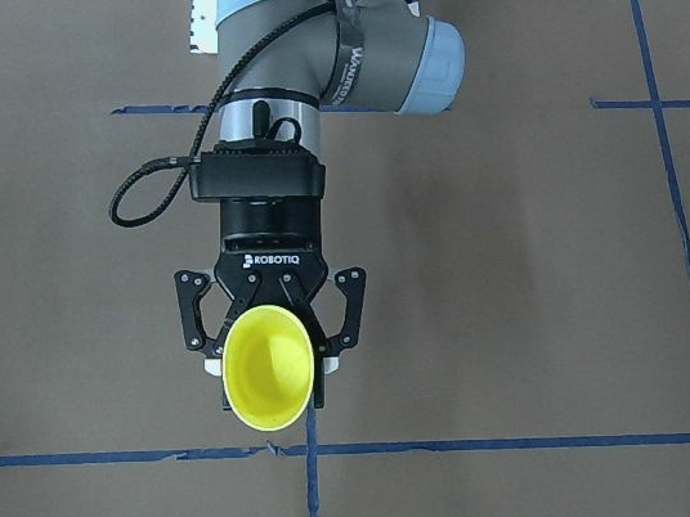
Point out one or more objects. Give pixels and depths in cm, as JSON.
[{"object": "yellow paper cup", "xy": [267, 368], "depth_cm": 63.3}]
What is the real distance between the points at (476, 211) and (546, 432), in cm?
25.5
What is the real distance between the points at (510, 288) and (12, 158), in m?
0.55
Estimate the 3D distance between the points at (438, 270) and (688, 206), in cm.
28.9
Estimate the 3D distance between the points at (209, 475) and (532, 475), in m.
0.30
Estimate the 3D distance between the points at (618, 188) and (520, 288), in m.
0.17
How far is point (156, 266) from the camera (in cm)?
90.8
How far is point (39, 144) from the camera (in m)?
0.96
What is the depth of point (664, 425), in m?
0.86
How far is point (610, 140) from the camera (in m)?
1.00
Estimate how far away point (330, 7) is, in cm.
66.1
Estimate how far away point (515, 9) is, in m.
1.07
